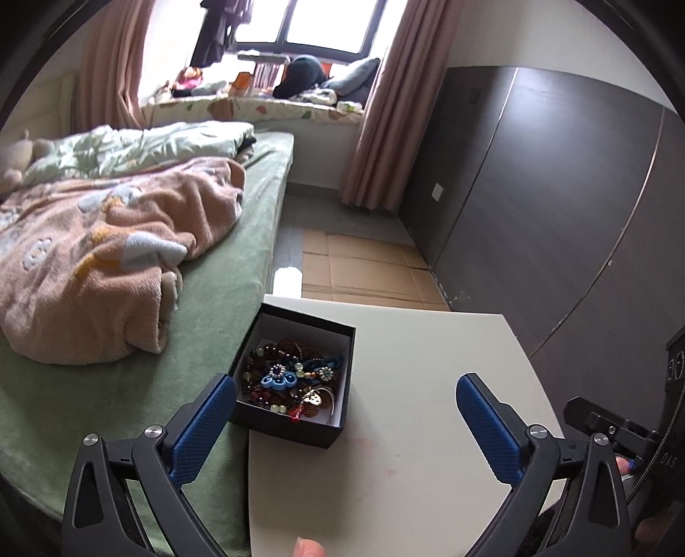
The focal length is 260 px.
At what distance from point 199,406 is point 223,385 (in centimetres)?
1.6

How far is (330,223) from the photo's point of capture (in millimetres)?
1491

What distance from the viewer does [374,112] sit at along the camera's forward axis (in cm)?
122.1

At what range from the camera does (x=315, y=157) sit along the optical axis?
1523 millimetres

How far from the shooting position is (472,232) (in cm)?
103.7

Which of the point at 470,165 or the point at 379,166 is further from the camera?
the point at 379,166

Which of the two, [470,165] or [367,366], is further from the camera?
[470,165]

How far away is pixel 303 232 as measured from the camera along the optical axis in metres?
1.36

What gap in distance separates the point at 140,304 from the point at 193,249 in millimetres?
165

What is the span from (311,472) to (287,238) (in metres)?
1.20

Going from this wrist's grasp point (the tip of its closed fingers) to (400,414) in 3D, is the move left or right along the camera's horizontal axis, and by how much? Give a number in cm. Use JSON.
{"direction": "right", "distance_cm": 6.3}

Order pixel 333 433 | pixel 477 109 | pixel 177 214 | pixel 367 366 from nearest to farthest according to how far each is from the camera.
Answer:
1. pixel 333 433
2. pixel 367 366
3. pixel 177 214
4. pixel 477 109

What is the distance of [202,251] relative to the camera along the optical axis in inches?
14.53

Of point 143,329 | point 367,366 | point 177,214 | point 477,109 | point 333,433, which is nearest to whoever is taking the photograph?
point 333,433

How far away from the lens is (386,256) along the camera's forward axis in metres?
1.37

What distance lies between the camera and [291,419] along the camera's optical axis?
184 mm

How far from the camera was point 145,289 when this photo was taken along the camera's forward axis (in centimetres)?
22.0

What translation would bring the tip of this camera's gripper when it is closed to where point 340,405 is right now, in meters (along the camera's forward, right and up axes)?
(0.089, -0.003, -0.060)

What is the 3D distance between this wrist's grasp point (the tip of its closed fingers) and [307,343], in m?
0.15

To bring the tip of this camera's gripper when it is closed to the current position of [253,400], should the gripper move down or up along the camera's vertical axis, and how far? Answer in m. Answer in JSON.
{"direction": "down", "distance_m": 0.058}

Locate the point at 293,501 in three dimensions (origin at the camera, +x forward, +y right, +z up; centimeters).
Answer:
(17.5, -4.4, -17.7)

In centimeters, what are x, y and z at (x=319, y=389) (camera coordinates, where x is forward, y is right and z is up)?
(24.0, -2.4, -8.8)

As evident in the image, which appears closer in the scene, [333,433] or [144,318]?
[333,433]

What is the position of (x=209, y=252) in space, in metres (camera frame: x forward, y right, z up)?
(0.388, -0.221, 0.074)

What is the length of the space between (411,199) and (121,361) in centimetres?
173.3

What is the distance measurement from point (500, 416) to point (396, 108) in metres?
1.63

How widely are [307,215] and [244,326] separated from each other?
1318mm
